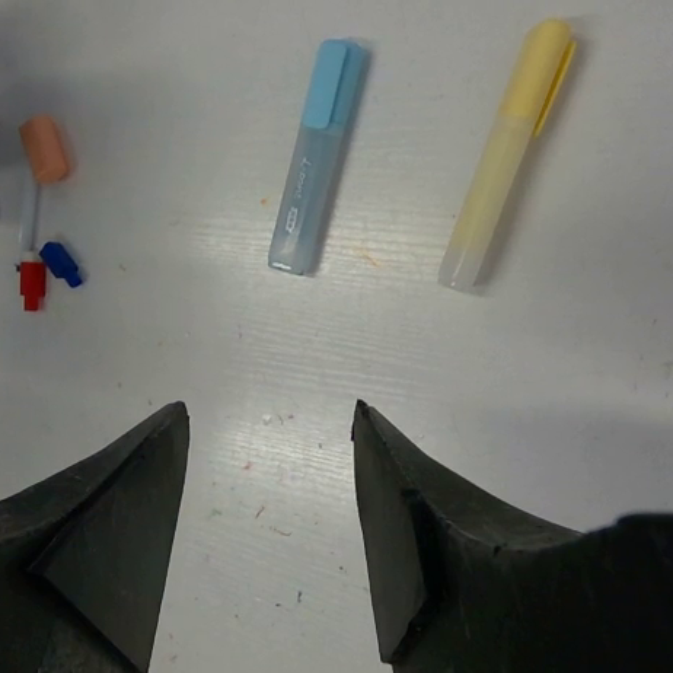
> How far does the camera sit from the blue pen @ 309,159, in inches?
11.4 in, roughly.
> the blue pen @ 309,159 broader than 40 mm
no
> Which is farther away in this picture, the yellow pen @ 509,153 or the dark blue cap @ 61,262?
The dark blue cap sits farther back.
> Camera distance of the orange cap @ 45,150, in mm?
366 mm or so.
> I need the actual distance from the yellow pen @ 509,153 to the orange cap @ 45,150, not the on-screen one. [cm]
Looks like 28.2 cm.
